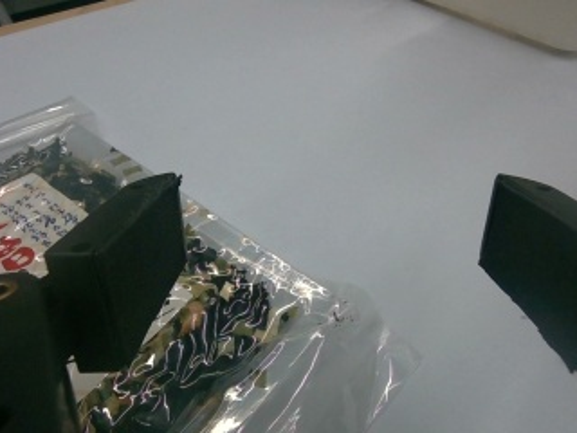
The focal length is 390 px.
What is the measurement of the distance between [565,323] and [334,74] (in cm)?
26.5

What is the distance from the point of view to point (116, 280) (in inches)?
2.87

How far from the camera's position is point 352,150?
242 millimetres

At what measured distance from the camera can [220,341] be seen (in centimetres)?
14.9

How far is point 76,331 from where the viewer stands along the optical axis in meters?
0.072

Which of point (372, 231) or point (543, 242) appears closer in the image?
point (543, 242)

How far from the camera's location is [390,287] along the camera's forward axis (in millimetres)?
177

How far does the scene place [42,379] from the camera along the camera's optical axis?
5.2cm

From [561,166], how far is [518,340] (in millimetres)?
130

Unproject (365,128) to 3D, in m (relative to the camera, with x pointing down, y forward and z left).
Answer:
(-0.058, 0.257, -0.051)

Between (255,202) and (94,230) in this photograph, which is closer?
(94,230)

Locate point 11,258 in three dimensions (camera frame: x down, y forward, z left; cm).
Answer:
(1.8, 17.1, 11.6)

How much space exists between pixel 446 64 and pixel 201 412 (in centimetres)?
30.9

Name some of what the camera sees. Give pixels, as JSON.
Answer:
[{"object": "clear spice bag", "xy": [199, 325]}]

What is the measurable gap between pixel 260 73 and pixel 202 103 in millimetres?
58

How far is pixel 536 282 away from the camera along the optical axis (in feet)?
0.264

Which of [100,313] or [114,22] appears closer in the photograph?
[100,313]

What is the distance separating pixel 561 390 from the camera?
14.5cm
